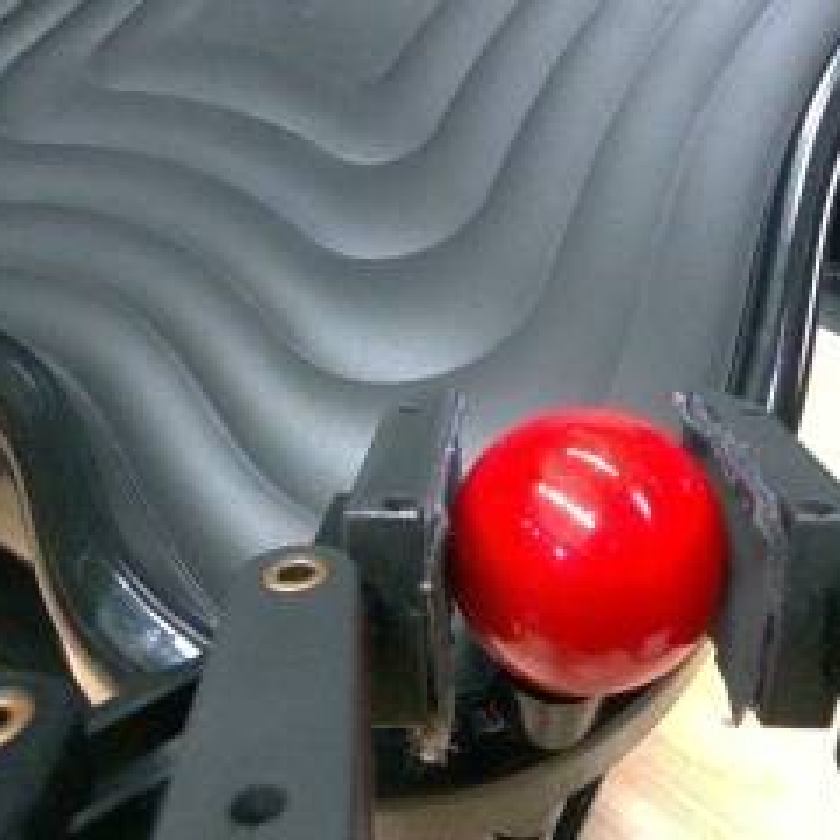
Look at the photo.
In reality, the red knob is 3.1 cm wide.
